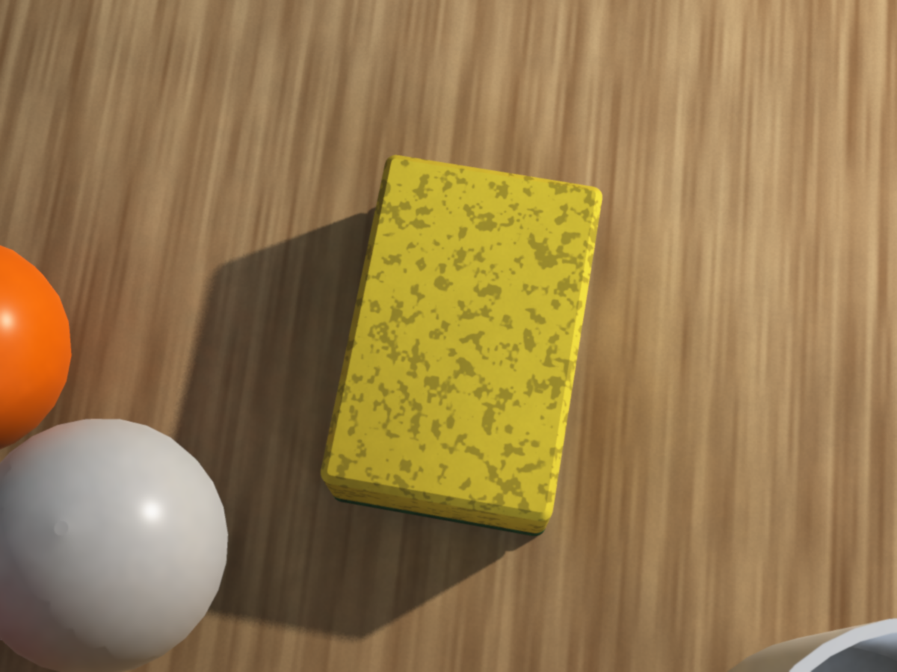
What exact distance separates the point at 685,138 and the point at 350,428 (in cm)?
14.6

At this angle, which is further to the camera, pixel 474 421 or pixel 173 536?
pixel 474 421

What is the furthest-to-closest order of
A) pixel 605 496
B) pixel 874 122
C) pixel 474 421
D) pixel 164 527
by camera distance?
pixel 874 122, pixel 605 496, pixel 474 421, pixel 164 527

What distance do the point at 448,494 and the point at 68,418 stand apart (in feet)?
0.40

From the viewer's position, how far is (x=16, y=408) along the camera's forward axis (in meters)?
0.35

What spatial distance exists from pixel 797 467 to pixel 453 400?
0.11m

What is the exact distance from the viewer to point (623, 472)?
0.38 meters

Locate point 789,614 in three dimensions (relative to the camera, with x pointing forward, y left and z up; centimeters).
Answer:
(36.8, -9.7, -7.9)

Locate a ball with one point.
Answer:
[105, 546]

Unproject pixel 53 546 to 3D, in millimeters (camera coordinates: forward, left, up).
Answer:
(310, 94, -50)

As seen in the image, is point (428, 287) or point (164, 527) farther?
point (428, 287)

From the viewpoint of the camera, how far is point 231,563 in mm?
374

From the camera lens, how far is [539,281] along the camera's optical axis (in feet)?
1.18

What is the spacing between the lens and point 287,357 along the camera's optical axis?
39.1 centimetres

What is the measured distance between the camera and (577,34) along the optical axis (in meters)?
0.42

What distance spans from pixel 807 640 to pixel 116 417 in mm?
205

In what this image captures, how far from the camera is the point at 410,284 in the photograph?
0.36 meters

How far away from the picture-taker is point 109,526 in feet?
1.02
